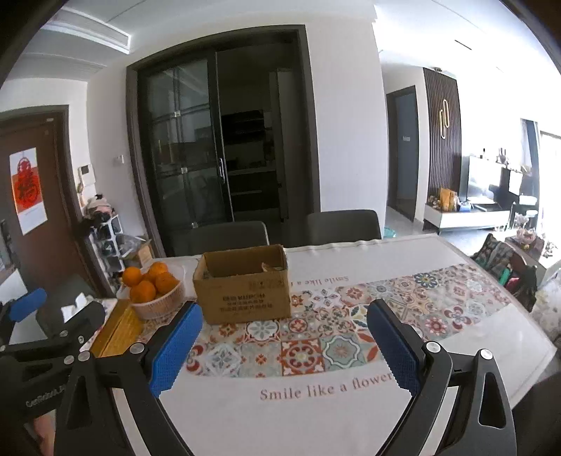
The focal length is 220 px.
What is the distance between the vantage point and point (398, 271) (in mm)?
679

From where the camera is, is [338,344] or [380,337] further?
[338,344]

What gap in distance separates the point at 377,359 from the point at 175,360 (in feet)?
1.491

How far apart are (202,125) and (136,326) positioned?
1545 mm

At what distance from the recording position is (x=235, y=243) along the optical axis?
0.919 meters

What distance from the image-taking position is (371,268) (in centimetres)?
72.2

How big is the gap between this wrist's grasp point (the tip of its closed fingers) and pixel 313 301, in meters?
0.500

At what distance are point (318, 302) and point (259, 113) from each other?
342.7 cm

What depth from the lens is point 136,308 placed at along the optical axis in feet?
1.647

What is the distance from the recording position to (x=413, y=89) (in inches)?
81.68

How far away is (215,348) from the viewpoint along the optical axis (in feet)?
1.522

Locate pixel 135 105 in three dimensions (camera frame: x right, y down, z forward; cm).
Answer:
(-128.0, -117.5, 126.2)

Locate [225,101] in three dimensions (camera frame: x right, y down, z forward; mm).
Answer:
(-976, -2336, 2967)

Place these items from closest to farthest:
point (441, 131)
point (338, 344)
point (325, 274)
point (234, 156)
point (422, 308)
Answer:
point (338, 344), point (422, 308), point (325, 274), point (441, 131), point (234, 156)

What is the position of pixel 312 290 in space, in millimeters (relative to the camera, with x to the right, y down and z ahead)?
(89, 150, 646)

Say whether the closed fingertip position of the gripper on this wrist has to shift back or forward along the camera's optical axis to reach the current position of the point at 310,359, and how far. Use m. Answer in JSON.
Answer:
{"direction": "forward", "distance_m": 0.296}

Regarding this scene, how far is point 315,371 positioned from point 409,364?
39.5 centimetres

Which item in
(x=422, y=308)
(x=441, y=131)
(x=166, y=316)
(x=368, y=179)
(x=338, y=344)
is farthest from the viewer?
(x=441, y=131)

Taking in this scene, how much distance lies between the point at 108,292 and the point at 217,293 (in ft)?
6.652

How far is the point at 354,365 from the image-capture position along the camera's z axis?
393 millimetres

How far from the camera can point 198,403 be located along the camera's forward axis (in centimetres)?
32.1

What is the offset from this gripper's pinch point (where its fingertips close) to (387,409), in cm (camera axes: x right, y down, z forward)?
(19.4, 28.0, 14.9)

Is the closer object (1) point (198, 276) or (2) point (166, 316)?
(1) point (198, 276)

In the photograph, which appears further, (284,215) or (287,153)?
(284,215)

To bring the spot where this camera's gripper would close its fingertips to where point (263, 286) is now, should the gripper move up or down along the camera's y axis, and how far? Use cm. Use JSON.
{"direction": "down", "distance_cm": 6.7}

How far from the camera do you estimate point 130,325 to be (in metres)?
0.456

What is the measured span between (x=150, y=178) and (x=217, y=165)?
0.659 m
